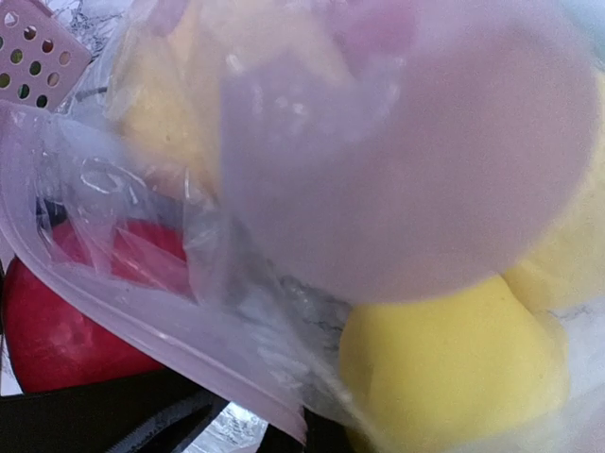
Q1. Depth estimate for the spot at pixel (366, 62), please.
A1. 14.3 centimeters

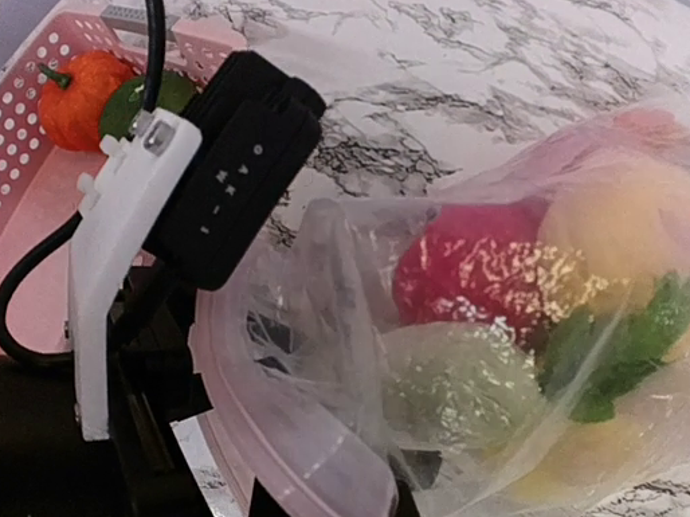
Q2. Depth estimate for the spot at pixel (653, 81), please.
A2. 27.8 centimeters

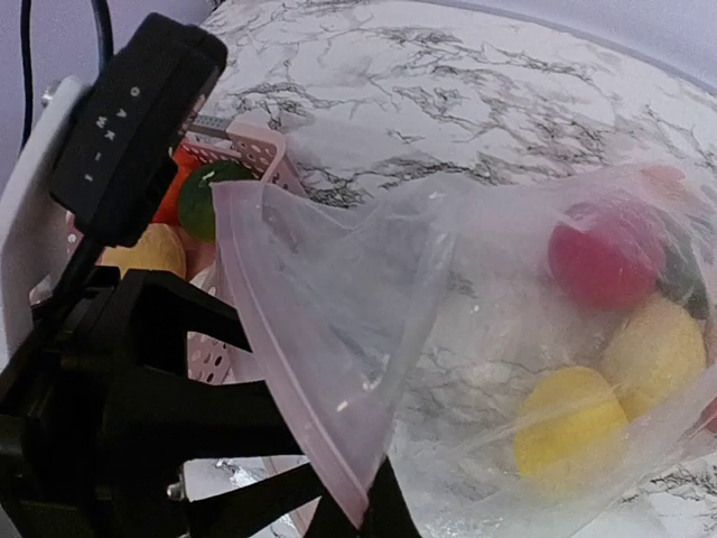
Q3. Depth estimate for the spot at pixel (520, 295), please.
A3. 25.2 centimeters

